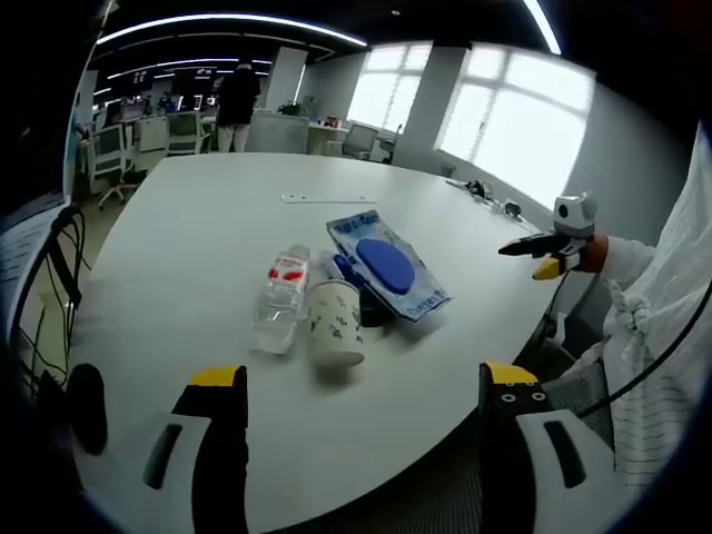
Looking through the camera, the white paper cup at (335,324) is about 0.2 m away.
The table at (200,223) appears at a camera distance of 0.4 m.
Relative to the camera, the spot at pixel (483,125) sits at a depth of 2.1 m.
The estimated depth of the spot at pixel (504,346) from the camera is 0.3 m.
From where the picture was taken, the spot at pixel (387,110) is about 3.3 m away.
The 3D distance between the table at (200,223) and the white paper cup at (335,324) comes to 0.4 m.
